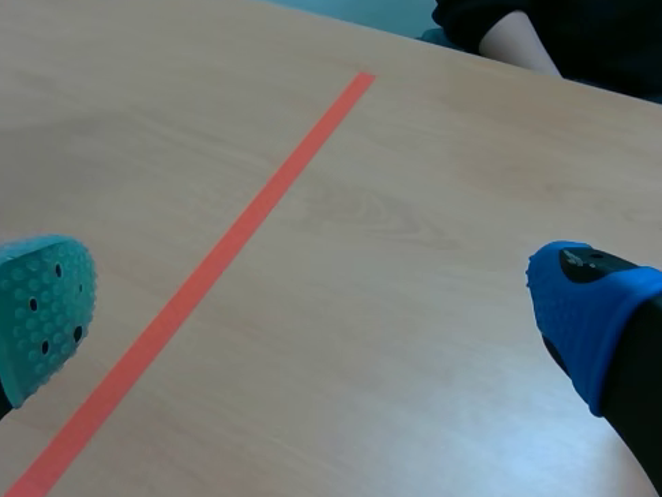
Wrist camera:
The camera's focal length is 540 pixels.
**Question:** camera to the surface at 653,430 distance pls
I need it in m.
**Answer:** 0.080m.

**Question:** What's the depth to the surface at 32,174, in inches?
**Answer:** 18.9in.

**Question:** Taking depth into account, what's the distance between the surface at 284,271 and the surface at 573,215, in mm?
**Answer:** 252mm.

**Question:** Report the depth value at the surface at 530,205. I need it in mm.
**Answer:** 455mm.

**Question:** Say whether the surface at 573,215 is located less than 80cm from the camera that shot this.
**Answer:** Yes.

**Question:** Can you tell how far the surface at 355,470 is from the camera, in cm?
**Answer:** 31.8cm.

